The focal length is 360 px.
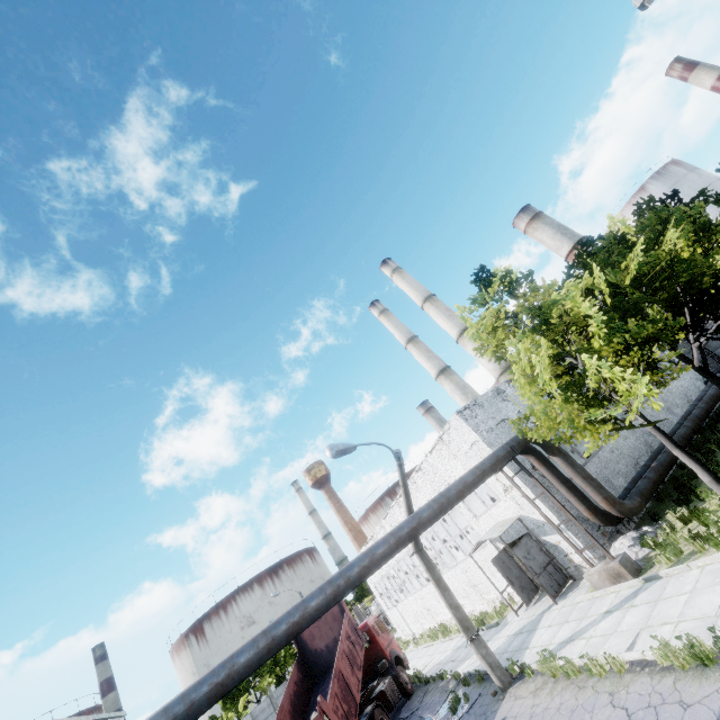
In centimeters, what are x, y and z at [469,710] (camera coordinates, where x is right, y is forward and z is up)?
(362, 1187, -1155)

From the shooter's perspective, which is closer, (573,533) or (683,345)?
(573,533)

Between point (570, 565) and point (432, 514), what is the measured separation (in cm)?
797

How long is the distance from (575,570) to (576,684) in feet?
22.1

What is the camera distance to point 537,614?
1460 cm

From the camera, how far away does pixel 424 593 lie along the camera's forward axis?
25984 millimetres

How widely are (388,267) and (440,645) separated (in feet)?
126

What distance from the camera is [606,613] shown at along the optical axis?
10625 millimetres

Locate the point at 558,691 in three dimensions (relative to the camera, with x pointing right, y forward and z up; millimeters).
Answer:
(5042, 9141, -8412)

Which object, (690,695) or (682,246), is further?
(682,246)

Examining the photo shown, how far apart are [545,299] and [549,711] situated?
37.3 feet

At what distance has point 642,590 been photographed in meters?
10.3

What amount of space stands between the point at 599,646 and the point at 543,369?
760 cm

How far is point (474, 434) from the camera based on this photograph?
1662cm

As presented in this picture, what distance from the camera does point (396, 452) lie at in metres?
11.8

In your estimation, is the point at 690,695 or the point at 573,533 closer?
the point at 690,695

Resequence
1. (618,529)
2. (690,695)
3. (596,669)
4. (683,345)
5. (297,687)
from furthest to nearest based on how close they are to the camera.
(683,345)
(297,687)
(618,529)
(596,669)
(690,695)

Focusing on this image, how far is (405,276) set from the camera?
45.2 m

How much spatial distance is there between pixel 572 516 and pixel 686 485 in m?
4.87

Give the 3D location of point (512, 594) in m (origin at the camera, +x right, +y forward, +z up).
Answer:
(7.72, 18.23, -11.88)

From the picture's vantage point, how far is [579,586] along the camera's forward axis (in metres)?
13.8

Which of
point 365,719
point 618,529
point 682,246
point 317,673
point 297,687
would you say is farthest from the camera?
point 317,673

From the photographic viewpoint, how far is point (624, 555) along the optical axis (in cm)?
1149
